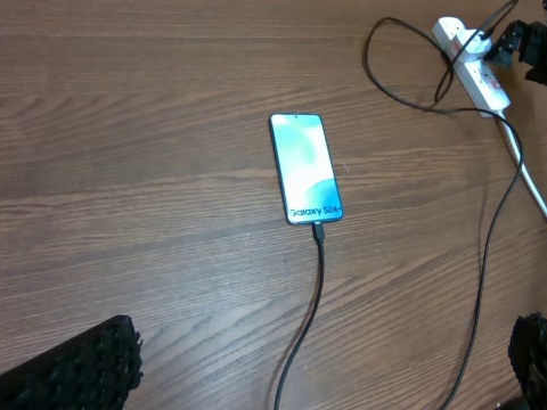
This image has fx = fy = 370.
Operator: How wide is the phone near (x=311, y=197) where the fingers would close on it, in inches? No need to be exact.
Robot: About 3 inches.
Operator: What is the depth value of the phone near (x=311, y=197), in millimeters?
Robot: About 476 millimeters from the camera.
